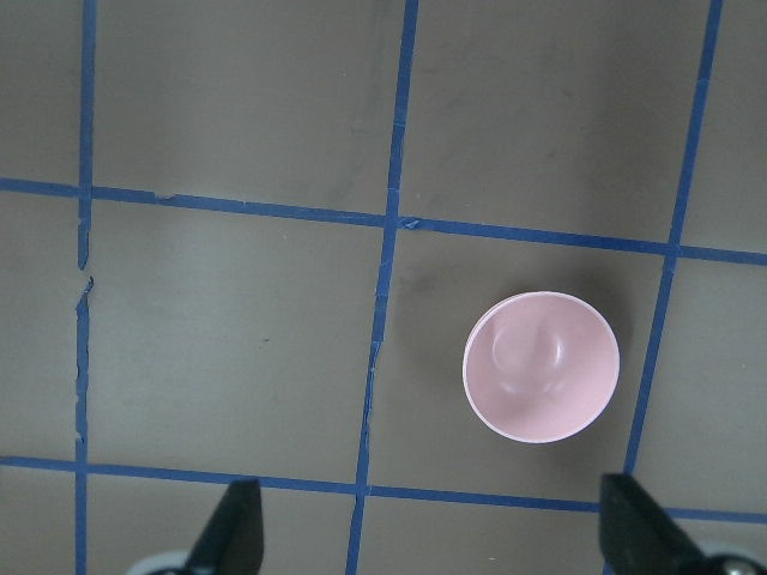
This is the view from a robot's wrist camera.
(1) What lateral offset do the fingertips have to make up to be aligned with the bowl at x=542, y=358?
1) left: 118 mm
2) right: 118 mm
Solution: 2)
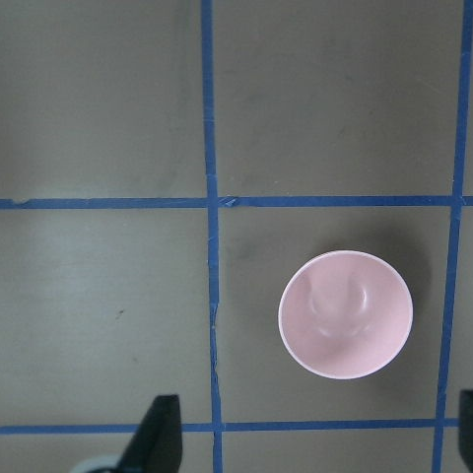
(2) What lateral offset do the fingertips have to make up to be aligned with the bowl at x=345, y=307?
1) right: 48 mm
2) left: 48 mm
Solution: 1)
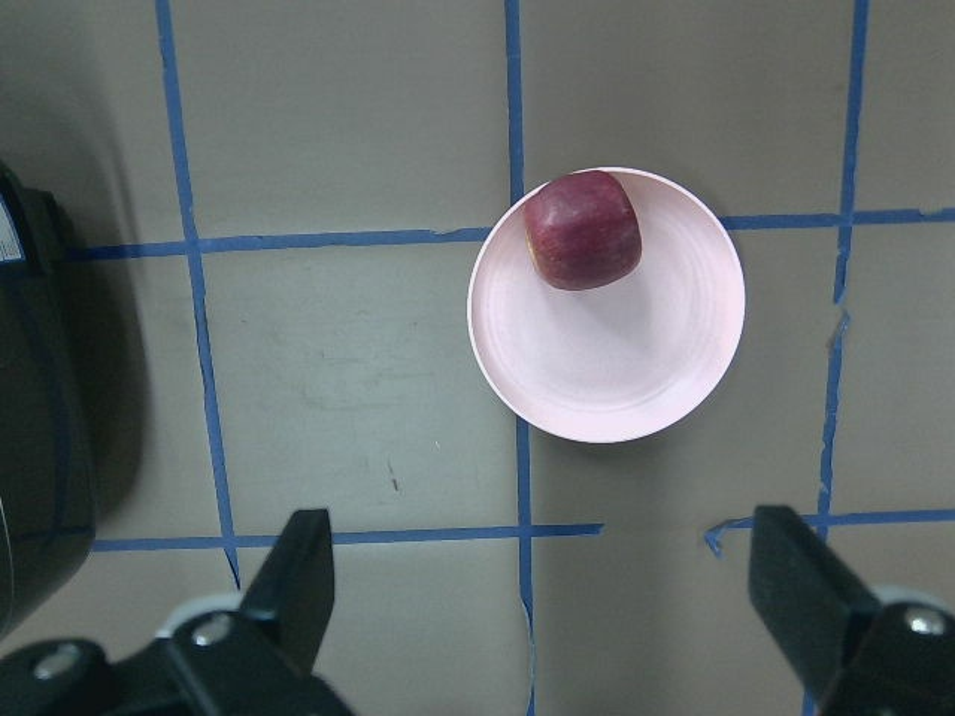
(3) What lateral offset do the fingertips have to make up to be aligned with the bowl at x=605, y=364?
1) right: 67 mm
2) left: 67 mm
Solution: 1)
